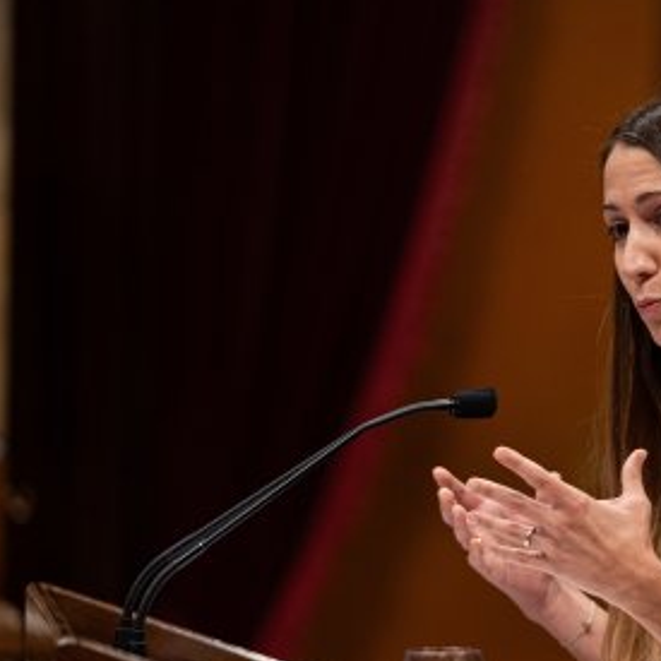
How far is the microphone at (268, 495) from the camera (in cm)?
444.9
